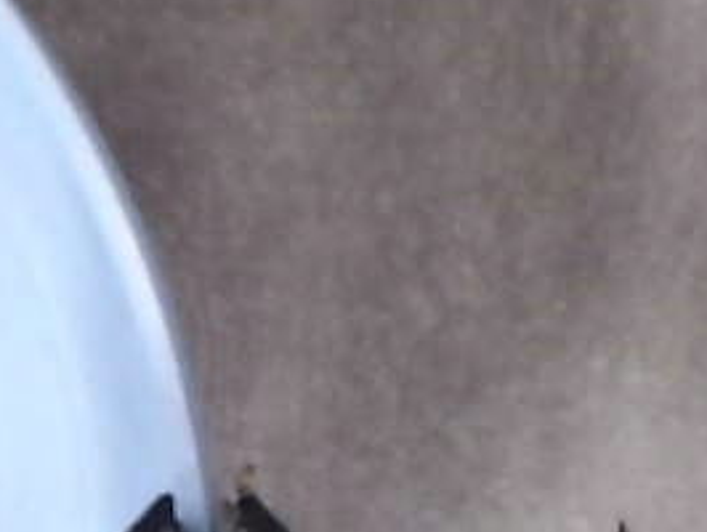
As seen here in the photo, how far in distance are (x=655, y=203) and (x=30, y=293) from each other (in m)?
0.138

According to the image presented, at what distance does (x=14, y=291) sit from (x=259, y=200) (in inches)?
4.47

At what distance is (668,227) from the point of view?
243 mm

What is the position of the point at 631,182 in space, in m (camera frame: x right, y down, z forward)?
(0.054, -0.016, 0.246)

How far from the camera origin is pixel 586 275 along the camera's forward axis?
0.806 feet

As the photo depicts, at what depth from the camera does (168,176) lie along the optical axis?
26.7 cm

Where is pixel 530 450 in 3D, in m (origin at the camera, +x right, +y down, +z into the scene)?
(0.035, 0.037, 0.243)

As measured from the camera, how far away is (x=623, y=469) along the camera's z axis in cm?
23.9

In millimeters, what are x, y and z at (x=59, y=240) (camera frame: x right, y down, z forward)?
(-36, -3, 146)

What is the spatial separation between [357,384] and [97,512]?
0.348 feet

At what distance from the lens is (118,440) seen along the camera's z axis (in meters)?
0.148

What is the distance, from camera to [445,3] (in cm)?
25.9

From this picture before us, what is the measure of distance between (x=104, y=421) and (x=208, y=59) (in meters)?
0.137

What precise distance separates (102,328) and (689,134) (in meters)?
0.142

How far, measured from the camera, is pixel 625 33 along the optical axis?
250 millimetres

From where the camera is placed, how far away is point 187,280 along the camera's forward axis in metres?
0.264

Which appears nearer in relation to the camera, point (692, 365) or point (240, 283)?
point (692, 365)

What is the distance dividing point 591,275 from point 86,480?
12.6 centimetres

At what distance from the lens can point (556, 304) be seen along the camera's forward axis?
24.6 centimetres
